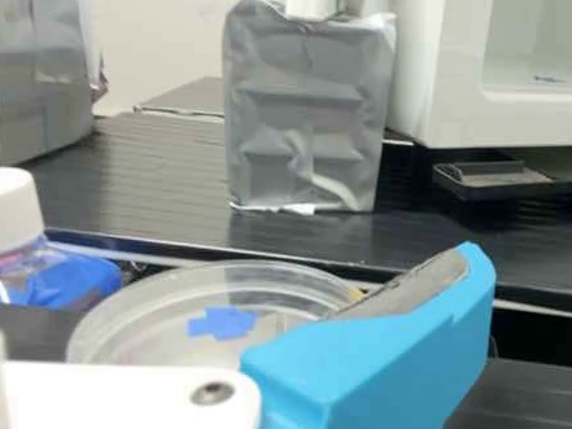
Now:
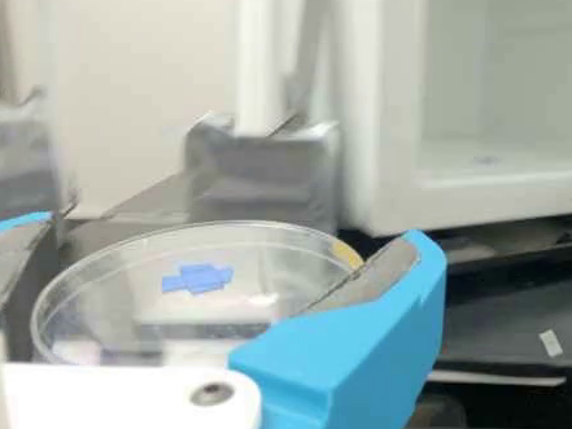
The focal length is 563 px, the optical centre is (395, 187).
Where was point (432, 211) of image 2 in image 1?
[491, 128]
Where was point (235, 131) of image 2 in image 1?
[285, 12]
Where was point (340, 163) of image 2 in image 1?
[395, 65]
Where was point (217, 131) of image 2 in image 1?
[266, 8]
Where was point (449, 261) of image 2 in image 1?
[506, 182]
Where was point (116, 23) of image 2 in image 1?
out of view
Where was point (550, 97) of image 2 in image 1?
out of view
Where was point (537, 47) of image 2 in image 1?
out of view
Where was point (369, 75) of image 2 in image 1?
out of view
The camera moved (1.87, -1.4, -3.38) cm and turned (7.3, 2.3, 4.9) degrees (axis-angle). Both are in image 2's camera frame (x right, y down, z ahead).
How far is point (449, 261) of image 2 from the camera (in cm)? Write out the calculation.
In image 1: (506, 182)
Lens distortion: small
With the camera's turn undone = (506, 182) rotated by (-7.3, -2.3, -4.9) degrees = (486, 245)
Shift in x = 486 − 449 = 37 px
Pixels from centre = 486 − 395 = 91 px
Depth = (focal length × move right − pixels from centre × move ahead) / shift = (563 × 1.87 − 91 × (-3.38)) / 37 = (1052.81 − (-307.58)) / 37 = 1360.39 / 37 = 36.8 cm
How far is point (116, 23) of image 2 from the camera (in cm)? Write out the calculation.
In image 1: out of view, so can't triangulate
Depth by eye ≈ 103.5 cm
